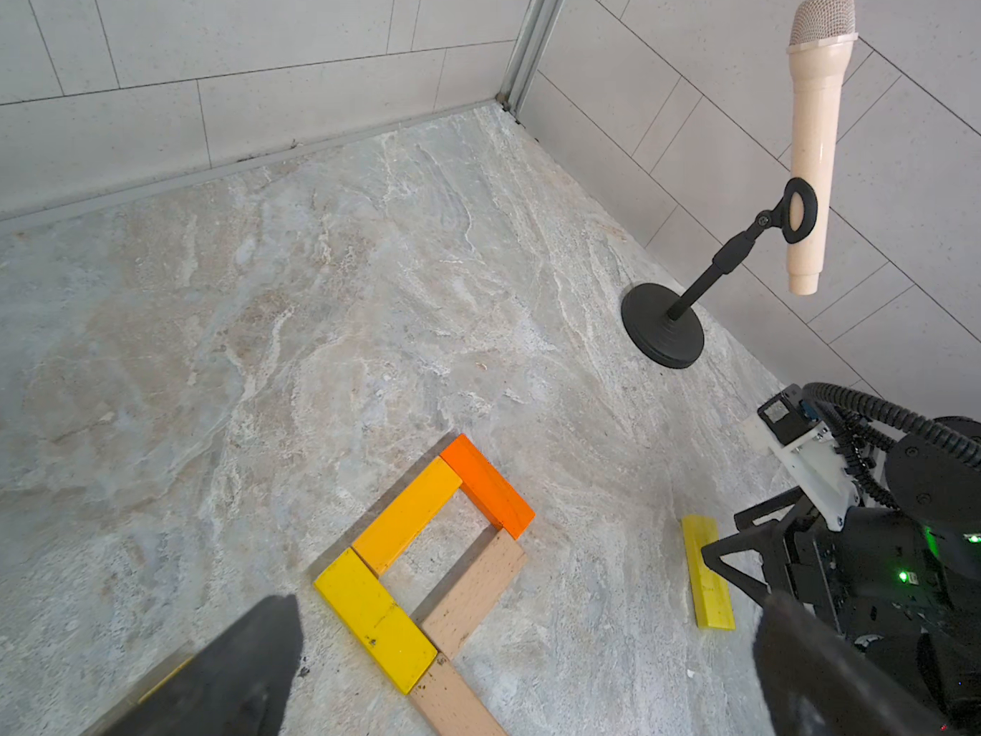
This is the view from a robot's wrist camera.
Figure out if the end effector must move up or down in its own image frame to point at the yellow block at pixel [382, 627].
down
Please state the horizontal and vertical adjustment that aligns the gripper's axis with the cream microphone. In inches, please. Use signs: + is right and up.
9.1, 4.7
Which way to the yellow block at pixel [382, 627] from the tool tip, left or right?
left
